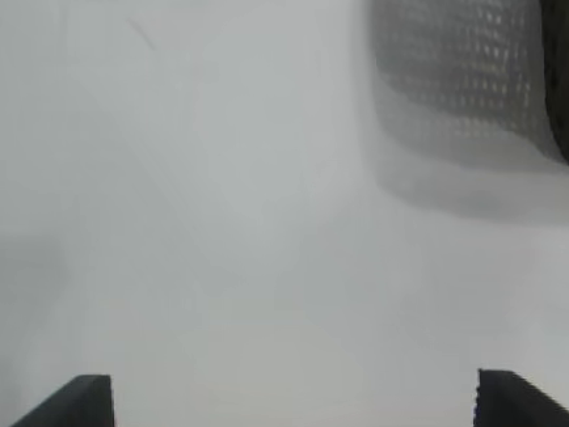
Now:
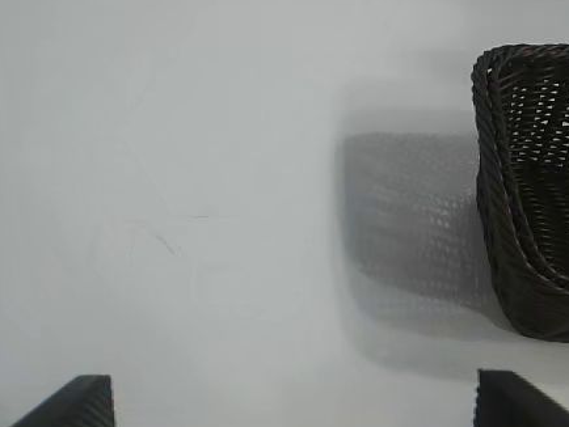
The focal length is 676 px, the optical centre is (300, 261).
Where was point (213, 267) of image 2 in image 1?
[208, 73]
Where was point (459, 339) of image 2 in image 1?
[498, 172]
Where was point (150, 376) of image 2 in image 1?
[138, 210]
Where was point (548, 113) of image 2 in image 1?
out of view
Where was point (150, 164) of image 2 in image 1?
out of view
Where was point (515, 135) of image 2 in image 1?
out of view
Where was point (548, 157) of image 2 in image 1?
out of view
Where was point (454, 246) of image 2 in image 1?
[503, 50]
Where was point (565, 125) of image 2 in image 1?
out of view
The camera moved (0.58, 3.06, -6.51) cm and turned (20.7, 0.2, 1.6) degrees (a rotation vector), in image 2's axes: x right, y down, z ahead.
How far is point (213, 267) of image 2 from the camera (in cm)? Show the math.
Same point in image 1: (208, 73)
Lens distortion: small
Corrected for the turn = (208, 73) rotated by (-20.7, -0.2, -1.6) degrees = (207, 325)
Disparity in y = 325 - 267 = 58 px
Pixels from centre = 325 - 261 = 64 px
Depth = (focal length * move down - pixels from centre * move ahead) / disparity = (676 * 3.06 - 64 * (-6.51)) / 58 = (2068.56 - (-416.64)) / 58 = 2485.2 / 58 = 42.8 cm
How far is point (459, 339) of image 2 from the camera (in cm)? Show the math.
Same point in image 1: (498, 172)
Lens distortion: small
Corrected for the turn = (498, 172) rotated by (-20.7, -0.2, -1.6) degrees = (500, 414)
Disparity in y = 414 - 339 = 75 px
Pixels from centre = 414 - 261 = 153 px
Depth = (focal length * move down - pixels from centre * move ahead) / disparity = (676 * 3.06 - 153 * (-6.51)) / 75 = (2068.56 - (-996.03)) / 75 = 3064.59 / 75 = 40.9 cm
